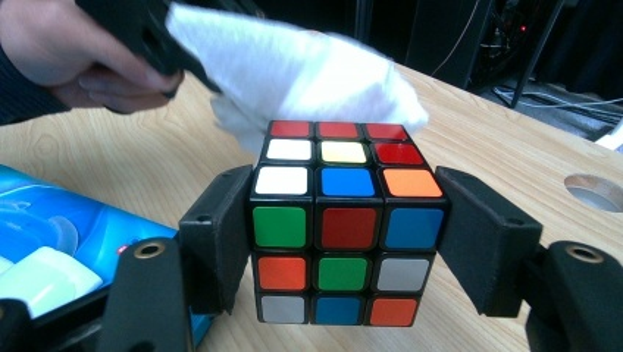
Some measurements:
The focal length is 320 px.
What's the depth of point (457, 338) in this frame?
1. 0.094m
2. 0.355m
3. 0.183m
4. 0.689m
3
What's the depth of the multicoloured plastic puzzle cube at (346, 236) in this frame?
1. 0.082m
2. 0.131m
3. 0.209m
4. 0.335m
1
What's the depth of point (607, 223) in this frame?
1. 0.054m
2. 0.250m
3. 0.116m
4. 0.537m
2
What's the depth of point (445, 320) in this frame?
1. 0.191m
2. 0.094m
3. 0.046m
1
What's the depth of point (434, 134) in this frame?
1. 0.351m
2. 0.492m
1
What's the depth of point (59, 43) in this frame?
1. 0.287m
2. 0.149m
2
